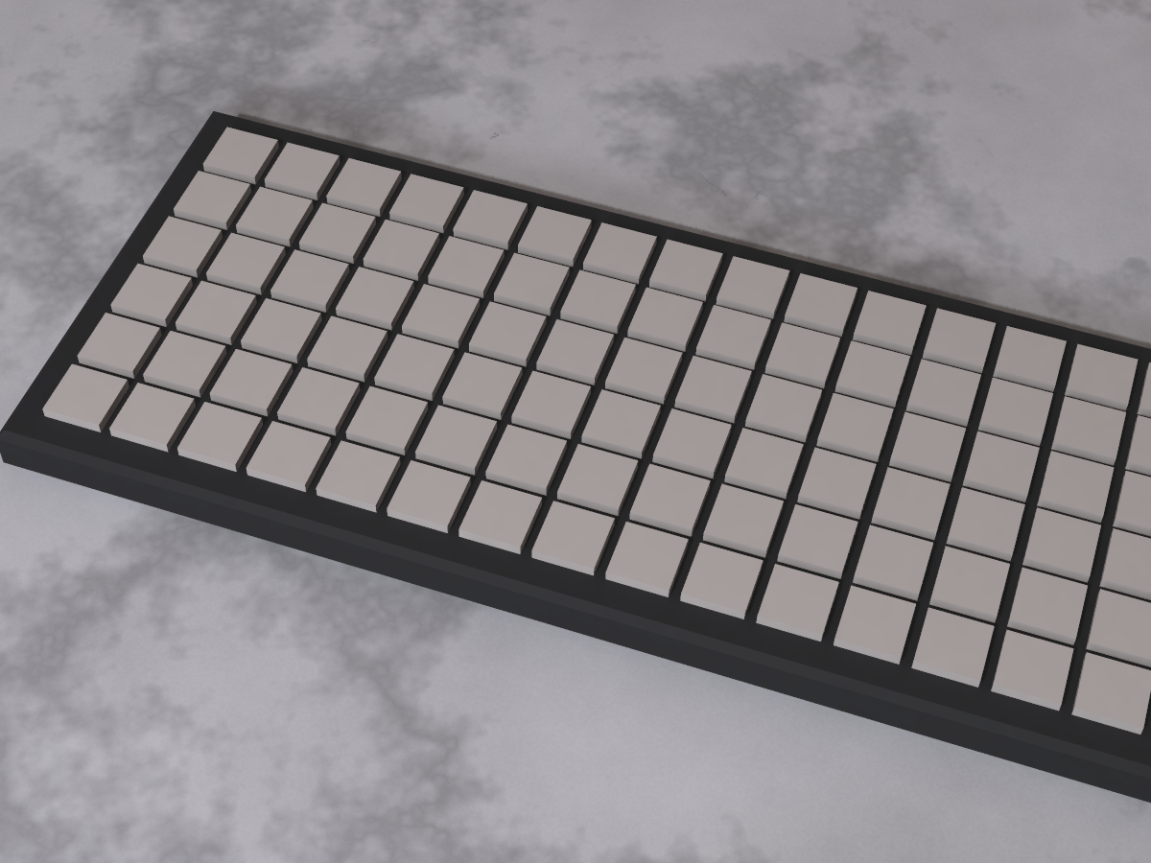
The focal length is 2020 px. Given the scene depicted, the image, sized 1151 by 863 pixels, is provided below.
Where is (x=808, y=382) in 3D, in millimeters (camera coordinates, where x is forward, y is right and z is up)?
(529, 61, 13)

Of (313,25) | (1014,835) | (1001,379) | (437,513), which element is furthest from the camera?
(313,25)

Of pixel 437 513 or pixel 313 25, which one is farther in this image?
pixel 313 25

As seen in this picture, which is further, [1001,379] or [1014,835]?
[1001,379]

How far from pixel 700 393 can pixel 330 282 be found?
0.106m

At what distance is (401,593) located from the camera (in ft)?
1.653

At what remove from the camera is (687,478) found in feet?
1.659

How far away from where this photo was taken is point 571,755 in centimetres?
47.6

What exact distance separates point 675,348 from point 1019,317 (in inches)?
3.70

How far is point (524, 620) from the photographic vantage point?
0.499 meters

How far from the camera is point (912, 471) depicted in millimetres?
512

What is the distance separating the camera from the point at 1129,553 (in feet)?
1.619

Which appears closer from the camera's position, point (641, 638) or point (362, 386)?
point (641, 638)

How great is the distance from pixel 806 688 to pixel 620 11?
0.842 ft

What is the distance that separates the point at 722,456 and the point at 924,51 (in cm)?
18.7

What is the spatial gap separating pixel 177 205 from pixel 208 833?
0.187 meters

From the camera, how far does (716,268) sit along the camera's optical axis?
551 mm

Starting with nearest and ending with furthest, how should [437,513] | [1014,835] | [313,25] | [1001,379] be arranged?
1. [1014,835]
2. [437,513]
3. [1001,379]
4. [313,25]

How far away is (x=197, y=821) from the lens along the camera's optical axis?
0.464 meters

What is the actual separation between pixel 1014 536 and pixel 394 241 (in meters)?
0.186

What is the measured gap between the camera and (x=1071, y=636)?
47.8cm

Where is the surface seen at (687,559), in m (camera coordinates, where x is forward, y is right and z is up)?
(0.494, 0.027, -0.031)

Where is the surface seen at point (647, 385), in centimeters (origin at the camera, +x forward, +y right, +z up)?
(52.4, 1.9, 1.2)
